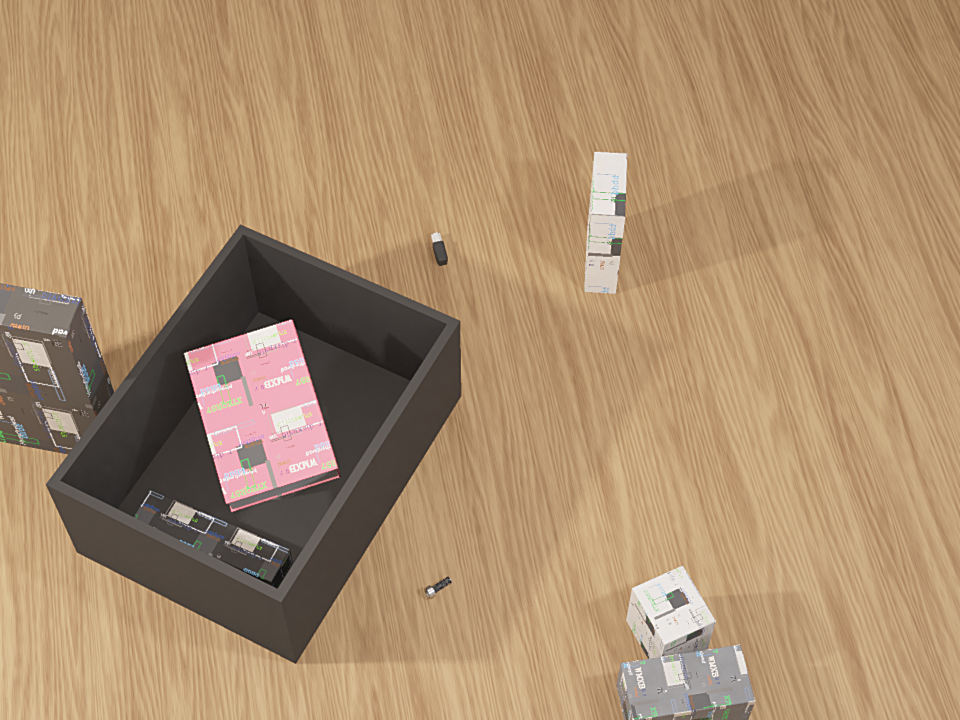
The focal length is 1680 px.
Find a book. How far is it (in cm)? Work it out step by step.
Position in the image: (261, 416)
Edge pixels: (236, 337), (285, 494)
Size in pixels = √((285 - 236)² + (494 - 337)²) = 164 px
Actual size ≈ 19.2 cm
Depth = focal length × actual size / size in pixels = 1680 × 19.2 / 164 = 196.7 cm
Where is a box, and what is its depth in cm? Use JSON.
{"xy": [605, 222], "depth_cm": 204.8}
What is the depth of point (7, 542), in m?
1.983
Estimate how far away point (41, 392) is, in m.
1.923
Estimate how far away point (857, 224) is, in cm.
223.6
